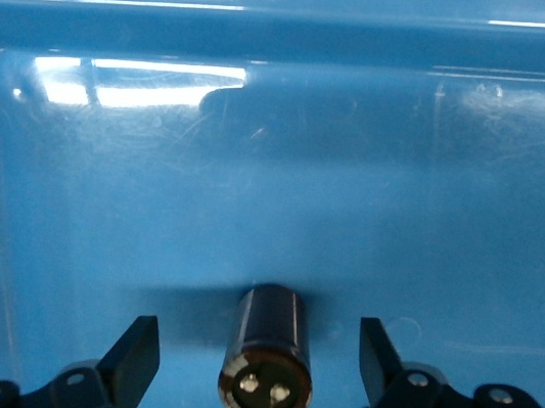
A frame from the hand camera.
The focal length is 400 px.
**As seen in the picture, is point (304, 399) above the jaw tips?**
No.

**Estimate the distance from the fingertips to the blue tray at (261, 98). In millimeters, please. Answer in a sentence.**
The blue tray at (261, 98) sits 99 mm from the gripper's fingertips.

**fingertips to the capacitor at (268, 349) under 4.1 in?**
Yes.

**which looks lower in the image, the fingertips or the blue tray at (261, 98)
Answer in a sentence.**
The fingertips are lower in the image.

